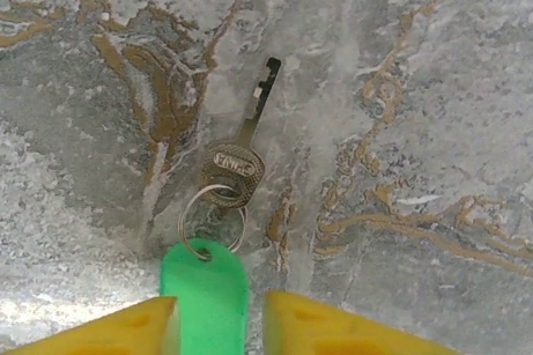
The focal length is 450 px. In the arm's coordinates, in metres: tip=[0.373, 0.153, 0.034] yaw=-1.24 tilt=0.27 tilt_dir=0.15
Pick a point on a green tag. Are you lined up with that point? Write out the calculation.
Green tag: at (207, 328)
Going straight down, the gripper lands at: (220, 296)
Offset right in the picture ≈ -0.003 m
Offset up in the picture ≈ -0.009 m
Picture right, in the arm's axes = (cos(yaw), sin(yaw)) = (cos(-1.24), sin(-1.24)) = (0.325, -0.946)
Picture up, in the arm's axes = (-sin(yaw), cos(yaw)) = (0.946, 0.325)
Move = offset right · picture right + offset up · picture up = -0.003 · (0.325, -0.946) + (-0.009) · (0.946, 0.325) = (-0.009, 0.000) m
New position = tip + move = (0.373, 0.153) + (-0.009, 0.000) = (0.364, 0.153) m
Distance to move = √((-0.009)² + 0.000²) = 0.009 m
Lined up (within 0.02 m)? 0.009 < 0.02, so yes
